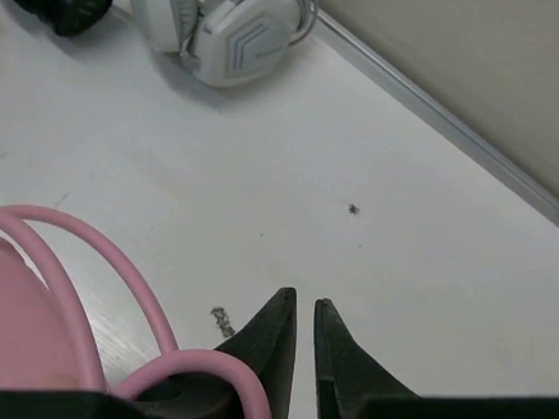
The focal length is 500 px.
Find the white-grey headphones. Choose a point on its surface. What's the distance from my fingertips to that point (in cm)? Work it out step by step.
Where the fingertips would meet: at (302, 309), depth ≈ 14.9 cm
White-grey headphones: at (229, 37), depth ≈ 43.5 cm
Ahead = object depth - fingertip depth = 43.5 - 14.9 = 28.6 cm
Right of the fingertips ≈ -7.5 cm
Down from the fingertips ≈ -20.0 cm
Straight-line distance = √(ahead² + right² + down²) = √(28.6² + (-7.5)² + (-20.0)²) = 35.7 cm
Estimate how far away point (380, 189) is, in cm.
51.2
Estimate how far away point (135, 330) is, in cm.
40.8
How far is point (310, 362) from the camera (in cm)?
43.5
